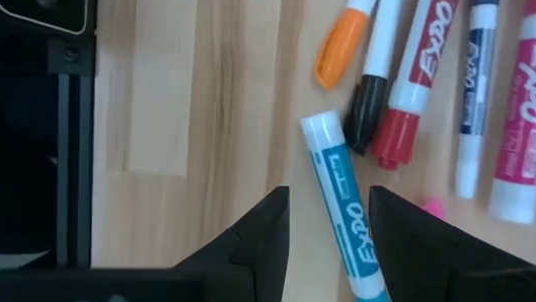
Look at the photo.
1. Estimate the gripper-frame move that brings the fingertips to the dry-erase marker near <361, 123>. [centimetres] Return JSON. Count left and up and forward as positive.
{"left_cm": -1.9, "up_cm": 0.8, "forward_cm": 5.4}
